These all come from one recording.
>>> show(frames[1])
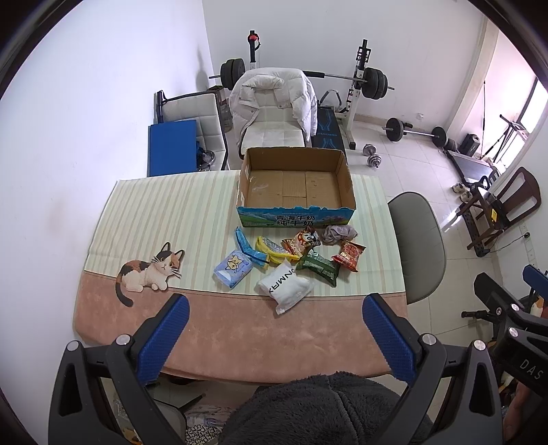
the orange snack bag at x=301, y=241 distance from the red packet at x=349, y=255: 13.8cm
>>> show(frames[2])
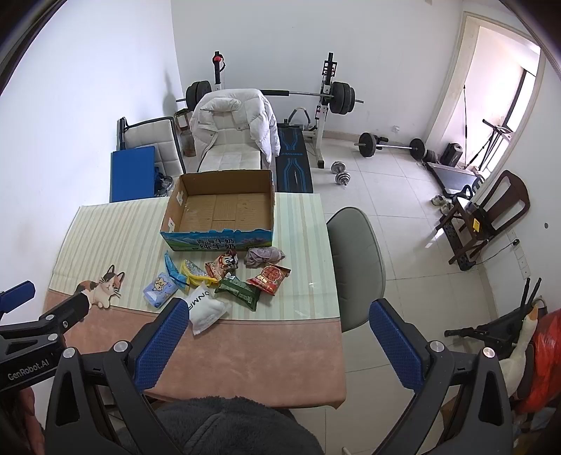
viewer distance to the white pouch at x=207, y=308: 54.8cm
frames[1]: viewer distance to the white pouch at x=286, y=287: 51.0cm
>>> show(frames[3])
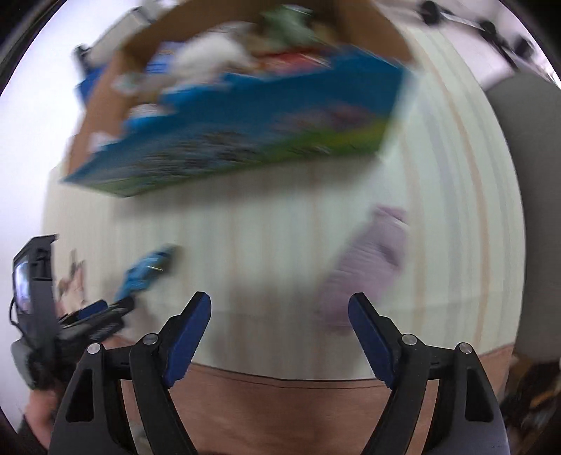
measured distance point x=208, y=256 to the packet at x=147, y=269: 7.9cm
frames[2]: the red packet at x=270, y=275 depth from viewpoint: 60.9cm
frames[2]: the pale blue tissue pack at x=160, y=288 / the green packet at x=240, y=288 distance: 25.3cm
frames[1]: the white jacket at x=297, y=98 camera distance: 120.3cm
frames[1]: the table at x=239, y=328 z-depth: 46.6cm
